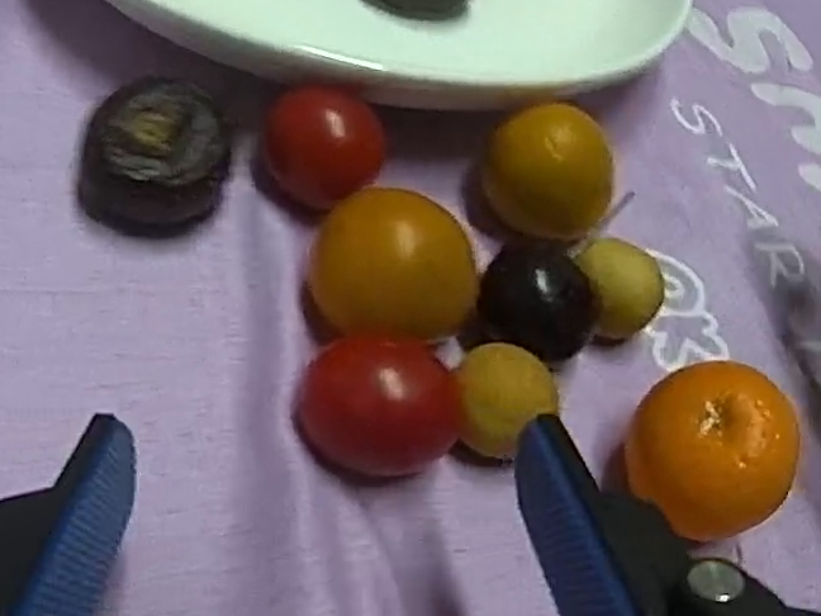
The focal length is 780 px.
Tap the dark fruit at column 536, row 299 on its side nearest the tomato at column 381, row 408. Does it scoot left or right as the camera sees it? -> right
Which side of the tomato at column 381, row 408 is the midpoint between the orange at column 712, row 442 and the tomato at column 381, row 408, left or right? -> right
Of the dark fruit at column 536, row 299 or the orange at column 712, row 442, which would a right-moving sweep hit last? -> the orange
